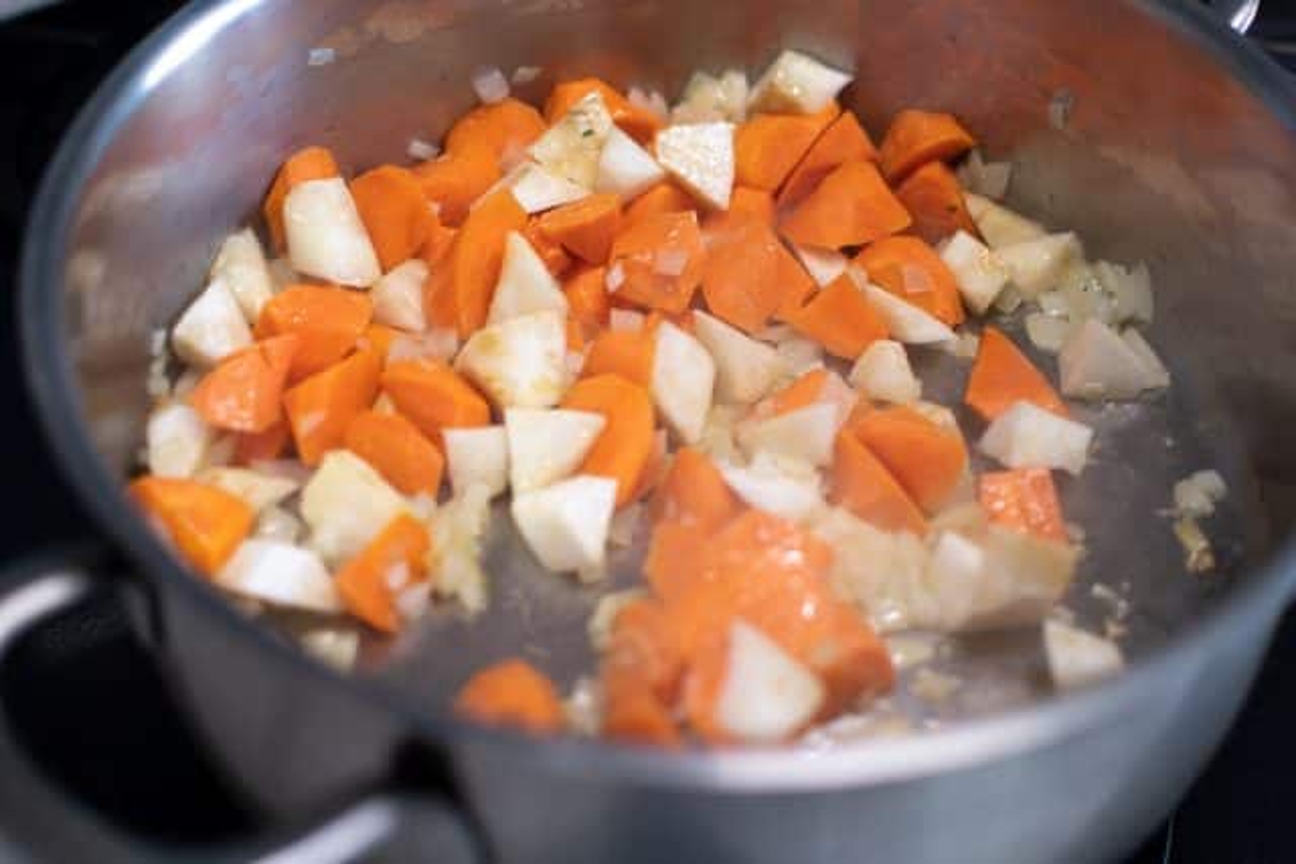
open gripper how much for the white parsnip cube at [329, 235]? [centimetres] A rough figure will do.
2
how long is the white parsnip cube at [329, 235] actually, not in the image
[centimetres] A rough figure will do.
3
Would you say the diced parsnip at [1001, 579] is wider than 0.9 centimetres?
Yes
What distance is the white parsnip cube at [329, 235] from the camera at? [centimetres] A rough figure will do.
54
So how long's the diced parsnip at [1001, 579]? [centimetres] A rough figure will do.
3
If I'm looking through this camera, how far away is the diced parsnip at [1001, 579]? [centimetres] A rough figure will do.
49
